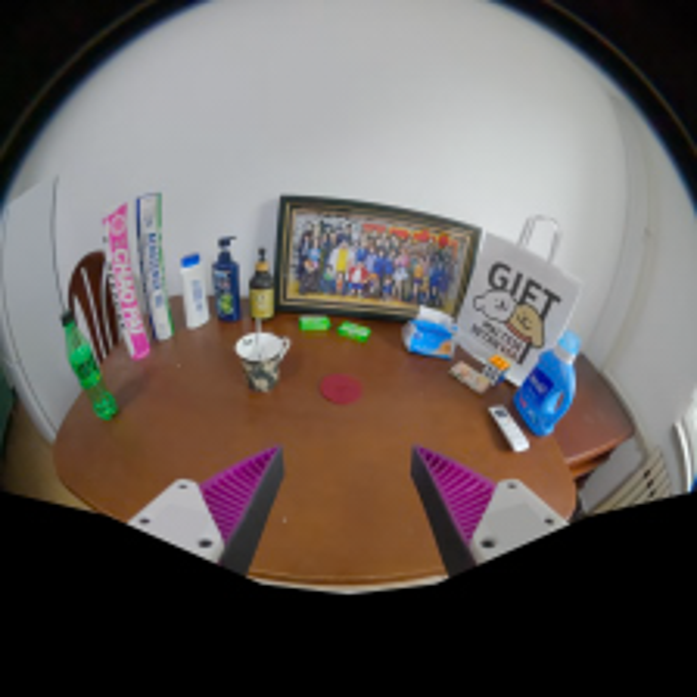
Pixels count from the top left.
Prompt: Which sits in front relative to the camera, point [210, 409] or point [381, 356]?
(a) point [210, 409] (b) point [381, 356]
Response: (a) point [210, 409]

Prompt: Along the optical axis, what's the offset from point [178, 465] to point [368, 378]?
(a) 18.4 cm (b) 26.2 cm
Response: (b) 26.2 cm

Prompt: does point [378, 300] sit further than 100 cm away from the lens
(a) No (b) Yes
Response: (a) No

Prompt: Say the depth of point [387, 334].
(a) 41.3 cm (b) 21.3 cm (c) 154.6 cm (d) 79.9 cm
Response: (d) 79.9 cm

